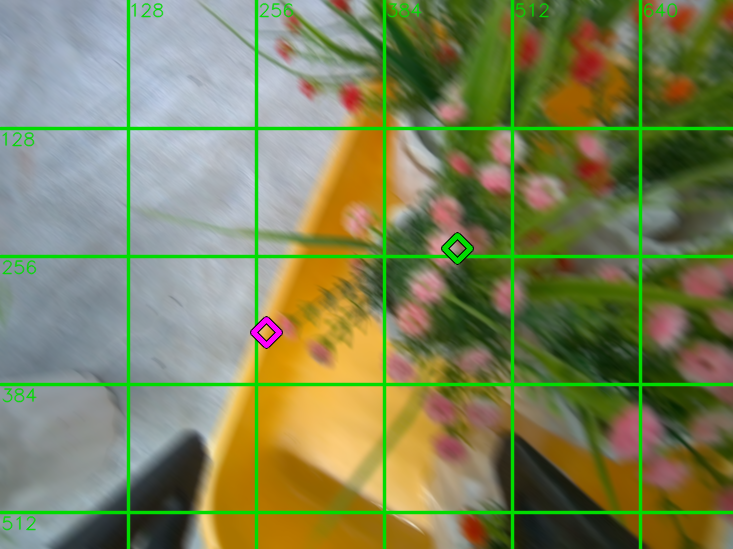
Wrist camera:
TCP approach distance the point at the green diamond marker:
0.031m
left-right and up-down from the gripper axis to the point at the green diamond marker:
Right 0.032m / up 0.050m
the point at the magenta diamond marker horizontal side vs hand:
Left
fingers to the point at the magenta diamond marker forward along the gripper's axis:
0.096m
